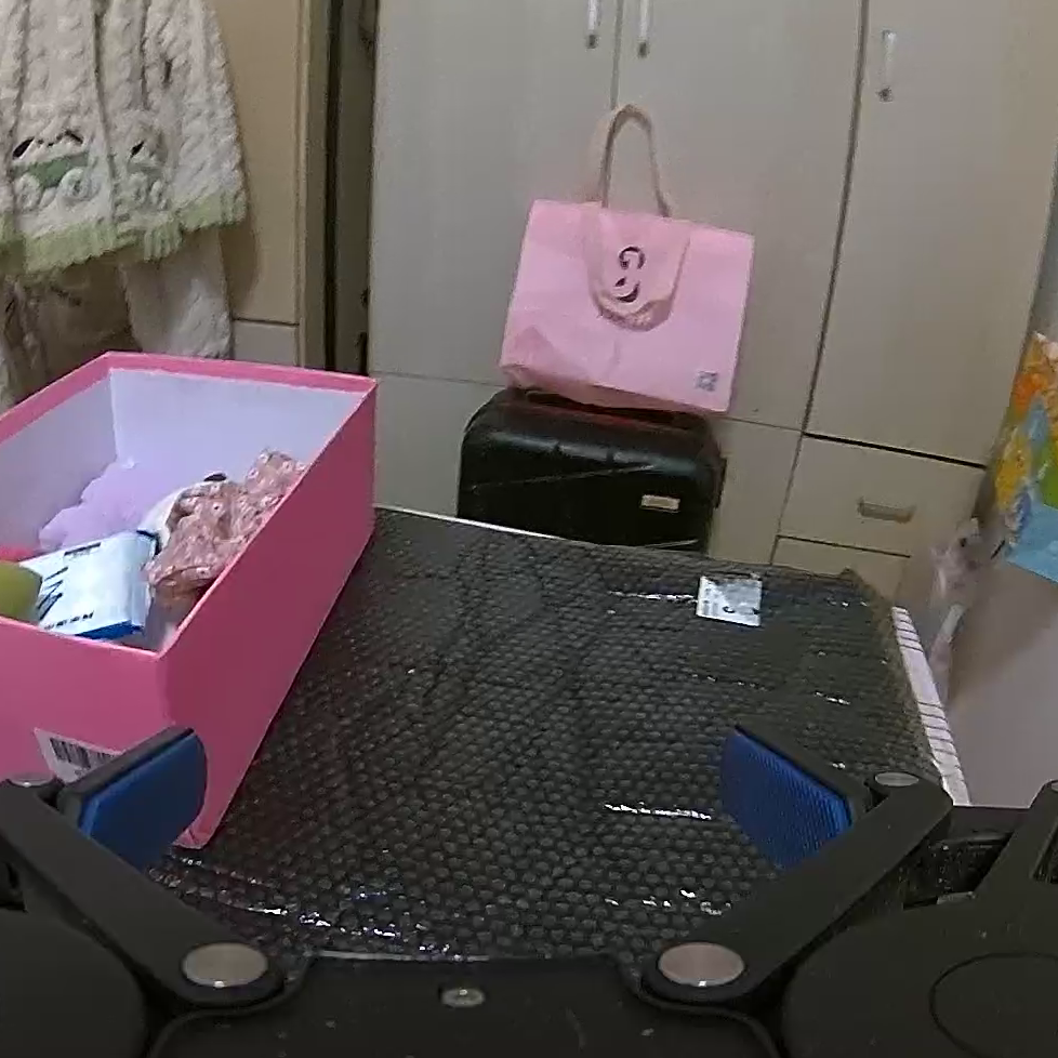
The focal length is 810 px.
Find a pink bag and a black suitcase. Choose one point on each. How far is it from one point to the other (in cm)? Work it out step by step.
Pink bag: at (624, 300), depth ≈ 102.2 cm
Black suitcase: at (586, 467), depth ≈ 103.5 cm
Gap in the image plane ≈ 23.1 cm
Depth gap = 103.5 − 102.2 = 1.3 cm
Distance = √(gap in the image plane² + depth gap²) = √(23.1² + 1.3²) = 23.1 cm
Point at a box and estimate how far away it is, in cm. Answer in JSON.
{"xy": [94, 666], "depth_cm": 25.8}
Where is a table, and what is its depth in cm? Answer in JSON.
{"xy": [581, 666], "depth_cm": 43.9}
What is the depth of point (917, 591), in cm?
119.3
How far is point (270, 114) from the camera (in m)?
1.186
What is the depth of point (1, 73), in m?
0.772
